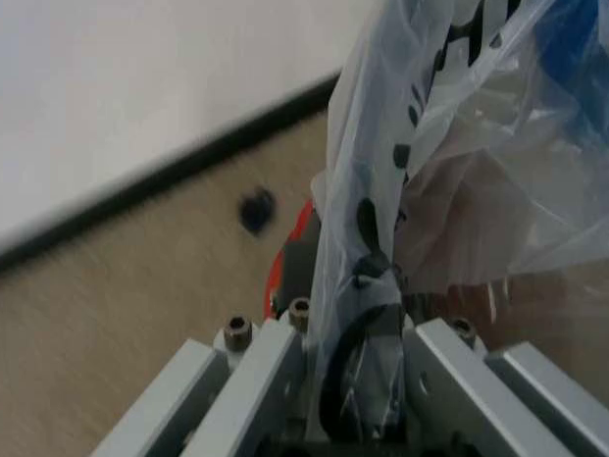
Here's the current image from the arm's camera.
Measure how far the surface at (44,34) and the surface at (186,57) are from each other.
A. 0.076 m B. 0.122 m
B
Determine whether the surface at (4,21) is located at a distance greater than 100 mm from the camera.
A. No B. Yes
B
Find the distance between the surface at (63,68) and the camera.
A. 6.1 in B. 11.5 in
B
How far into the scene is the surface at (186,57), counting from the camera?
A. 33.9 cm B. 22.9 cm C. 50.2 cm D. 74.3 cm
A
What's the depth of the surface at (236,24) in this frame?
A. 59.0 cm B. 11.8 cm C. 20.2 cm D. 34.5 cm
D
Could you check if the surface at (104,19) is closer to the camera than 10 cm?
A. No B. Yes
A
